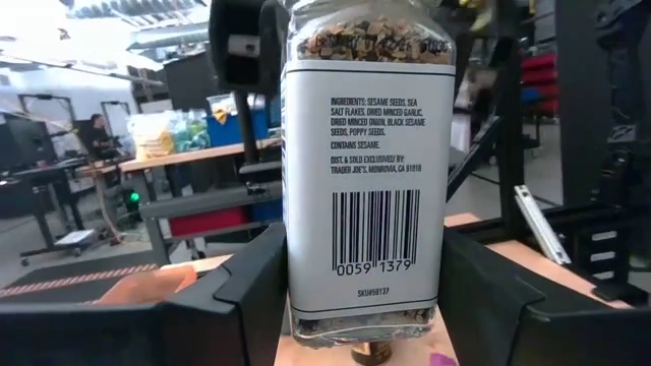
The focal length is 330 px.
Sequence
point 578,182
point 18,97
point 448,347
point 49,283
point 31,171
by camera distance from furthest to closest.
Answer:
point 18,97 > point 31,171 > point 49,283 > point 578,182 > point 448,347

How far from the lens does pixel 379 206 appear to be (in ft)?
0.270

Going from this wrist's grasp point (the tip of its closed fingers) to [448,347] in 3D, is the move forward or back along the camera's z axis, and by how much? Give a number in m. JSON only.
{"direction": "forward", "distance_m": 0.282}

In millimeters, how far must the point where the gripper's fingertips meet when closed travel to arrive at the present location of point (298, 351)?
373

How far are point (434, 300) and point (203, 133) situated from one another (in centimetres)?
231.9

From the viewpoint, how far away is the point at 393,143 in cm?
7.9

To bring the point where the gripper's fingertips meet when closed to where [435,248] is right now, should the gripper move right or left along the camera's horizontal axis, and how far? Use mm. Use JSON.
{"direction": "right", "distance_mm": 19}

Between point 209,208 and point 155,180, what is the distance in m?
0.530

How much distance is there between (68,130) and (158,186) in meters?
2.575

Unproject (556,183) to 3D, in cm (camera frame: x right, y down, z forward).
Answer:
(215.8, -2.6, 308.2)

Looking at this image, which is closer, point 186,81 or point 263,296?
point 263,296

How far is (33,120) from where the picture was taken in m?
3.726

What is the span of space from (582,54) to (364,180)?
2.571 metres

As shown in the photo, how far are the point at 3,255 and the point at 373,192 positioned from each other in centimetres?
536.9

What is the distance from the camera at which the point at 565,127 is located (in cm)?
227.7

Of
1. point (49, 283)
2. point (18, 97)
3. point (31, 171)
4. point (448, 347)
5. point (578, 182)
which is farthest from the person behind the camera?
point (18, 97)

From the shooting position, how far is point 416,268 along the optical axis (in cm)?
8.8

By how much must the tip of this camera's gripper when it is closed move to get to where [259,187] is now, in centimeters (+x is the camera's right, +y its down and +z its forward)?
(-26.0, -1.4, 109.7)

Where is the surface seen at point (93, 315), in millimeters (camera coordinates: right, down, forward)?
(-25, 14, 35)

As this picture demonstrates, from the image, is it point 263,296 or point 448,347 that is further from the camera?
point 448,347

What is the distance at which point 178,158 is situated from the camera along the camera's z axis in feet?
6.727

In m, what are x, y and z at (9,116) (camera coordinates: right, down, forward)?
(-3.482, -0.764, 3.567)

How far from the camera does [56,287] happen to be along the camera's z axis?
2812mm

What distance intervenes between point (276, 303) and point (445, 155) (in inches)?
2.25

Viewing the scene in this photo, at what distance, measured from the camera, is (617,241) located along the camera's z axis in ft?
2.091

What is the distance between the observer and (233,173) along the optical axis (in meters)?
2.330

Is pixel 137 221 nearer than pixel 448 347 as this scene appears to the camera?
No
